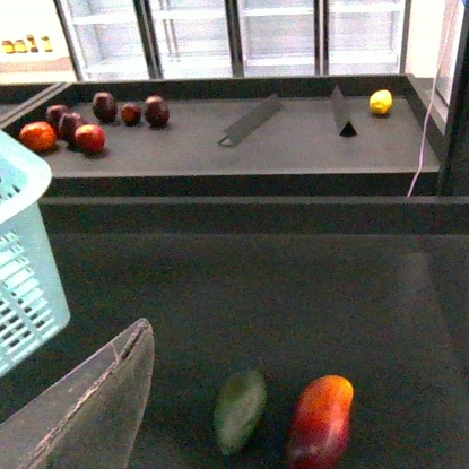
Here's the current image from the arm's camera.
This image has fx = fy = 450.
- required jaw opening for the apple @ [88, 136] (feet): 0.2
- depth at the apple @ [88, 136] (feet): 3.9
